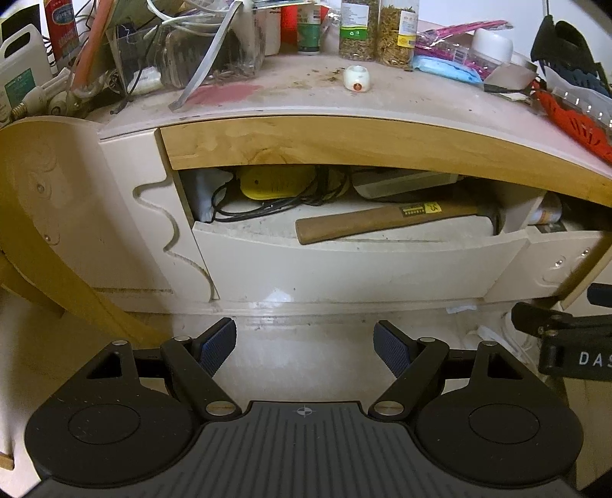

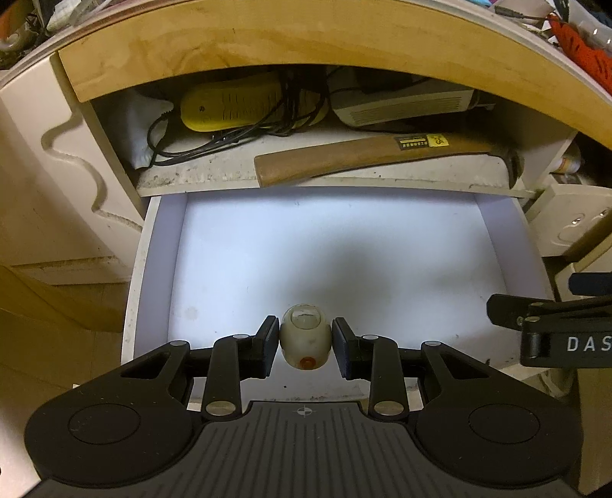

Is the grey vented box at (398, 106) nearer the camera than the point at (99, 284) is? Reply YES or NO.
YES
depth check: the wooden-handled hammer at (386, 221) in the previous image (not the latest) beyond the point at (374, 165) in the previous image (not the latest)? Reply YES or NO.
YES
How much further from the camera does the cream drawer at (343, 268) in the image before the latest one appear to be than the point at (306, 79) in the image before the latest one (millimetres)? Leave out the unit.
97
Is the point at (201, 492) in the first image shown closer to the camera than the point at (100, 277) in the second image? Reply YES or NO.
YES
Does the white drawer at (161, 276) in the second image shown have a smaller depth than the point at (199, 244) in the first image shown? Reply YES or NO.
YES
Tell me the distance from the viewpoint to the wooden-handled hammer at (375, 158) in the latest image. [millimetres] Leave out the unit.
245
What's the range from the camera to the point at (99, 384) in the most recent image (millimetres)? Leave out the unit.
58
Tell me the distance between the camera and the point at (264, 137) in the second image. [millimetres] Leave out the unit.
278
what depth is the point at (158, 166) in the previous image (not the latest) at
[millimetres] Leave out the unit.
239
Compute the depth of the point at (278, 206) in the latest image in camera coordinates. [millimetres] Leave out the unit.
342
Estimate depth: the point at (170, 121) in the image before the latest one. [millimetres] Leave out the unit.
212
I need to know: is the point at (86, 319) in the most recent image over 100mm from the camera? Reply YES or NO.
YES
